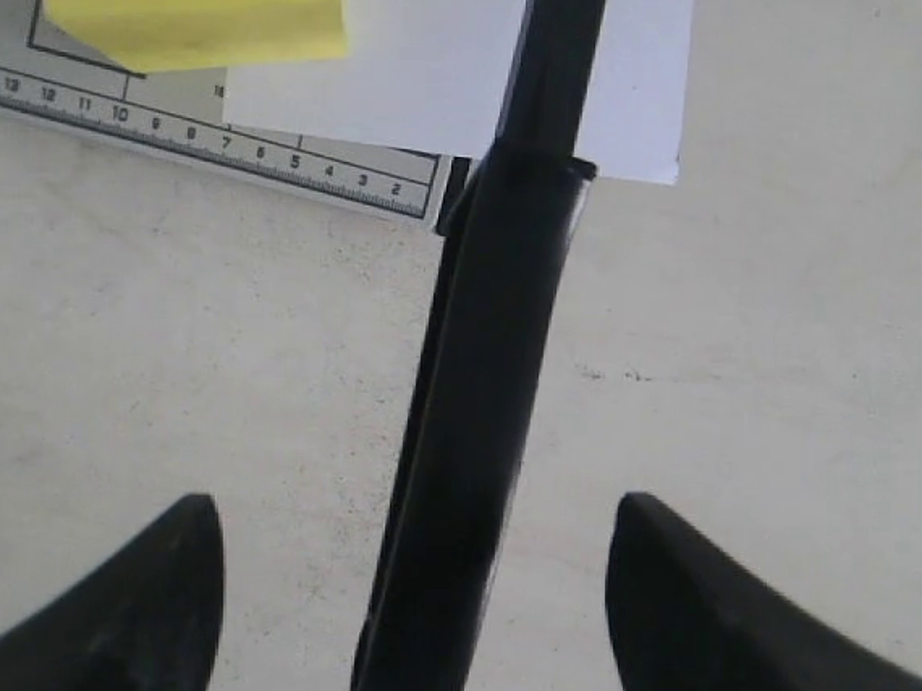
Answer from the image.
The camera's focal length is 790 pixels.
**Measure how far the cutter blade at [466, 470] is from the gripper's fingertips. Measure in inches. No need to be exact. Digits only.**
1

